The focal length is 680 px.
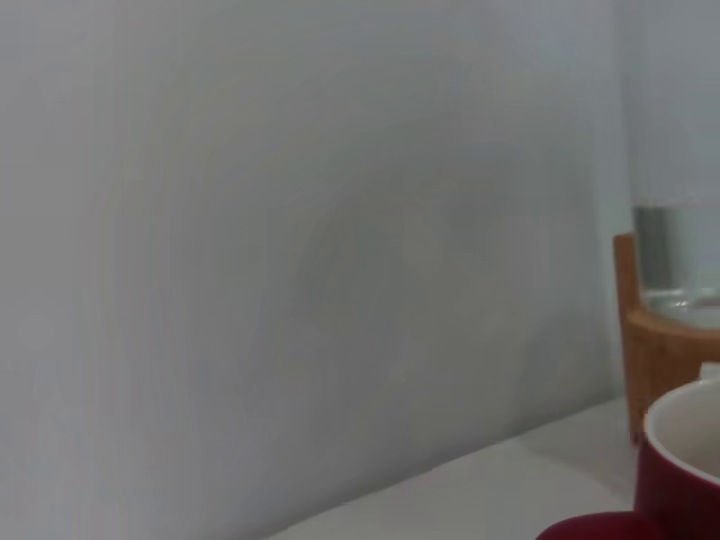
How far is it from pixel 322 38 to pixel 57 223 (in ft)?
0.61

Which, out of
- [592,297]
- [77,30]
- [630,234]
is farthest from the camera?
[592,297]

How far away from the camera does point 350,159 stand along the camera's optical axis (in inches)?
17.09

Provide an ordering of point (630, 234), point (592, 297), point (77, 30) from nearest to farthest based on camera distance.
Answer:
1. point (77, 30)
2. point (630, 234)
3. point (592, 297)

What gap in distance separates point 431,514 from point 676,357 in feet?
0.55

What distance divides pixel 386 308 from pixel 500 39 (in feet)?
0.68

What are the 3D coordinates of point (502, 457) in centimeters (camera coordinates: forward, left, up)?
(47.5, -10.3, -12.7)

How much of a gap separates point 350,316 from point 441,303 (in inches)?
2.88

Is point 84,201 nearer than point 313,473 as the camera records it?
Yes

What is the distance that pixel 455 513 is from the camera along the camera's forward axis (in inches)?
16.04

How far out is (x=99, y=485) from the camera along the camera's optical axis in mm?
374

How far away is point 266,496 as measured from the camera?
0.42 meters

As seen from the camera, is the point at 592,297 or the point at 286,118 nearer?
the point at 286,118

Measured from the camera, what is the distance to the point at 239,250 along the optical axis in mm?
402

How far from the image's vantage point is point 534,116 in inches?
19.95

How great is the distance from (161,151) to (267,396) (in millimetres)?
158

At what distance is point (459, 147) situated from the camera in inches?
18.76

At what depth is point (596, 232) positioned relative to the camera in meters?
0.55

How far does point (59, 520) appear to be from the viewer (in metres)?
0.36

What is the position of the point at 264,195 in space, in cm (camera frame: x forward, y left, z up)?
(40.7, 5.2, 4.7)

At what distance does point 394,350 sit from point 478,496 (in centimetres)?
10.6

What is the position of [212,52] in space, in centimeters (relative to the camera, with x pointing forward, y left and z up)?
(38.2, 7.8, 12.3)

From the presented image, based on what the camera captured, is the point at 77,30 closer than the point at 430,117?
Yes
